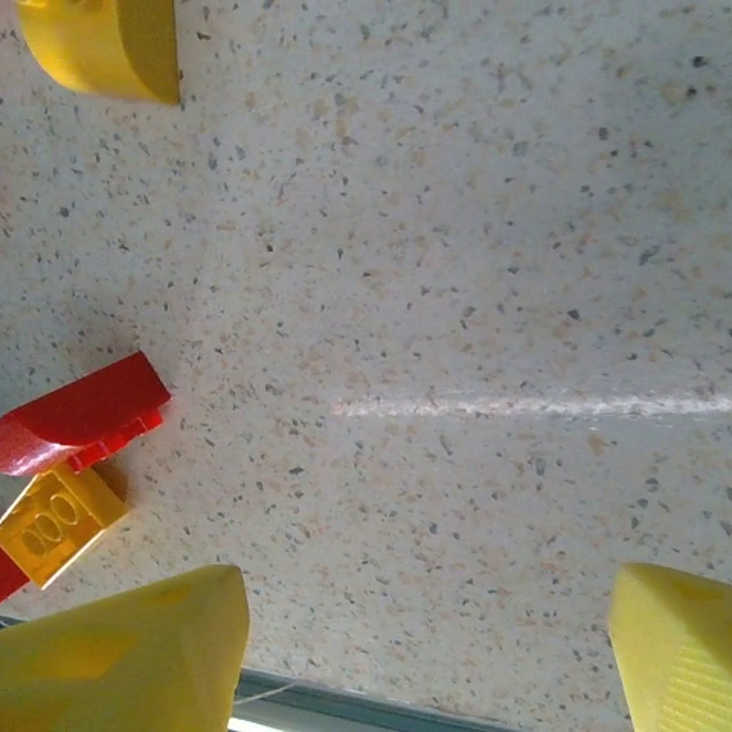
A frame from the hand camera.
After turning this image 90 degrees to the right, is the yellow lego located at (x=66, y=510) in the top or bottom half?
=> top
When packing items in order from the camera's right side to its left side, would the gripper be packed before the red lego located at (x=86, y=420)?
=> yes
